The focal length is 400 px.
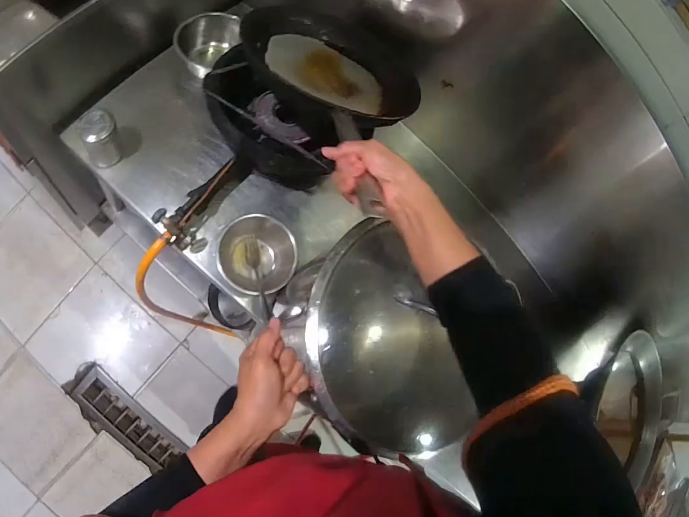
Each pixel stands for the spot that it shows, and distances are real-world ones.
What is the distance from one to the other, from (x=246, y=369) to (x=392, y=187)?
234 mm

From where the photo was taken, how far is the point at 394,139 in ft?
2.76

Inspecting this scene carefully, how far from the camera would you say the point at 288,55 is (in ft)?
2.01

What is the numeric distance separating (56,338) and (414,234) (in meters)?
1.23

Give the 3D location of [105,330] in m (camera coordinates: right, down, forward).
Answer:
(-0.758, 0.235, 1.089)

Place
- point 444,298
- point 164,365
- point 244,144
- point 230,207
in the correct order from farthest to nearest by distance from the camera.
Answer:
point 164,365, point 230,207, point 244,144, point 444,298

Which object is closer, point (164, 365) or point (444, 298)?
point (444, 298)

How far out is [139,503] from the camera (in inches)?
11.72

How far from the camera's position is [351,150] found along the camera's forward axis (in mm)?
412

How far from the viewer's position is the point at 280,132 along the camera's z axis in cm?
68.2

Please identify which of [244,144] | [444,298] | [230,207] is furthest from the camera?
[230,207]

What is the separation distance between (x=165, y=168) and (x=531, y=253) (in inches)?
35.32

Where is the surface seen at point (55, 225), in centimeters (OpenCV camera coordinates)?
(-98.3, -12.5, 109.4)

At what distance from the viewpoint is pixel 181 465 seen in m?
0.33

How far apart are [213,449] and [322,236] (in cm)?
45.2

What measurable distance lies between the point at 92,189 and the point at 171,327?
52.6 cm

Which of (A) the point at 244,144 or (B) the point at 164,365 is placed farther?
(B) the point at 164,365

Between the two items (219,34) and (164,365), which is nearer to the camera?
(219,34)

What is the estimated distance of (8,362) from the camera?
3.069 feet

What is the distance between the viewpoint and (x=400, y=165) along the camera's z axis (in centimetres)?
39.5

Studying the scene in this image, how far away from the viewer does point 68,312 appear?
3.478 feet

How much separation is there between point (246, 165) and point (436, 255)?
0.41m

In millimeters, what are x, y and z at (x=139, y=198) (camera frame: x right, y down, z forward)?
(-362, -110, 634)
